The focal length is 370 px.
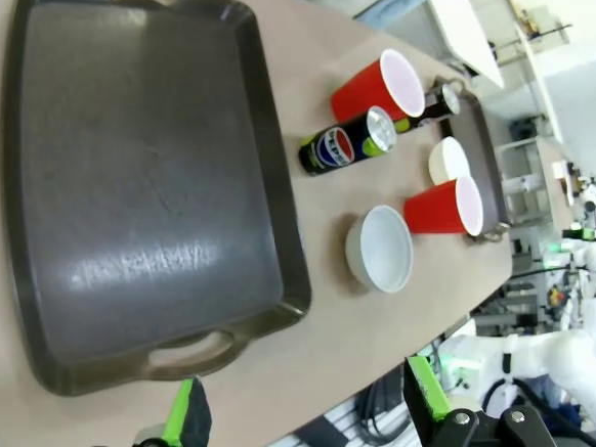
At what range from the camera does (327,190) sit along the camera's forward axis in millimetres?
489

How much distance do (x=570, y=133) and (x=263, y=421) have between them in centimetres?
536.2

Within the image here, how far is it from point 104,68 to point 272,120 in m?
0.195

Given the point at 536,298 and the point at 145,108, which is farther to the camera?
the point at 536,298

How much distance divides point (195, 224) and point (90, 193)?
0.107 meters

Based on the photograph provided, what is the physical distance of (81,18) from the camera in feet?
0.946

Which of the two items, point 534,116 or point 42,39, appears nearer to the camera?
point 42,39

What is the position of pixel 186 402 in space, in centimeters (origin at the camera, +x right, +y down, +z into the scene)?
(-3.6, 5.9, 10.9)

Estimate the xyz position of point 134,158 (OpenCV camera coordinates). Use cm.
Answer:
(-15.2, -6.2, 32.1)

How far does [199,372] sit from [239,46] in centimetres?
37.6

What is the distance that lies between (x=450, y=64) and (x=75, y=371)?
1279 mm

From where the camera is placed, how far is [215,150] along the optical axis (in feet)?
1.261

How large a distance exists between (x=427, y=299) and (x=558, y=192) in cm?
237.9

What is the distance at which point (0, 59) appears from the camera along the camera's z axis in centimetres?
23.0

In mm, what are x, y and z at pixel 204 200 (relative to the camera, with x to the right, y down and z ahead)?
(-94, -23, 366)

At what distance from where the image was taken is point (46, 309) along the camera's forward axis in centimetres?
24.6

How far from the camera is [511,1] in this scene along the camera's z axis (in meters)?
3.870

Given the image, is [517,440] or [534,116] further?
[534,116]

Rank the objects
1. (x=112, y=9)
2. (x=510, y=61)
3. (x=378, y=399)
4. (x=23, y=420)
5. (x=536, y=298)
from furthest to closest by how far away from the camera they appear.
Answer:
(x=510, y=61) > (x=536, y=298) > (x=378, y=399) > (x=112, y=9) > (x=23, y=420)

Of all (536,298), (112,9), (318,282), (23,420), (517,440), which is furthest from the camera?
(536,298)

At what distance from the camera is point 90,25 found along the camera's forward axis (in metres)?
0.296

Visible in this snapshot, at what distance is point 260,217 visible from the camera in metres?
0.412

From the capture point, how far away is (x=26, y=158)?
0.248m
